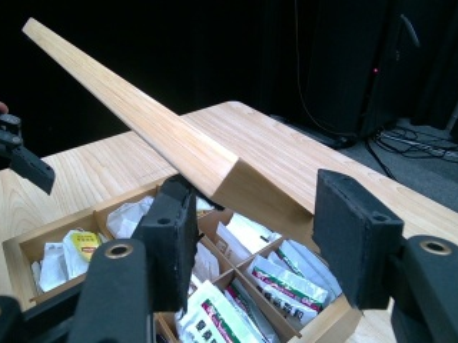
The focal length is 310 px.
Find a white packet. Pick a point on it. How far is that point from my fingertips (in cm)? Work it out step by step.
Where the fingertips would meet: at (254, 189), depth ≈ 11.2 cm
White packet: at (55, 276), depth ≈ 26.4 cm
Forward = object depth - fingertip depth = 26.4 - 11.2 = 15.2 cm
Right of the fingertips ≈ -15.8 cm
Down from the fingertips ≈ 8.3 cm
Straight-line distance = √(forward² + right² + down²) = √(15.2² + (-15.8)² + 8.3²) = 23.4 cm
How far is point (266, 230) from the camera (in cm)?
30.5
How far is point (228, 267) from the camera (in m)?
0.26
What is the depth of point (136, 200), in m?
0.33
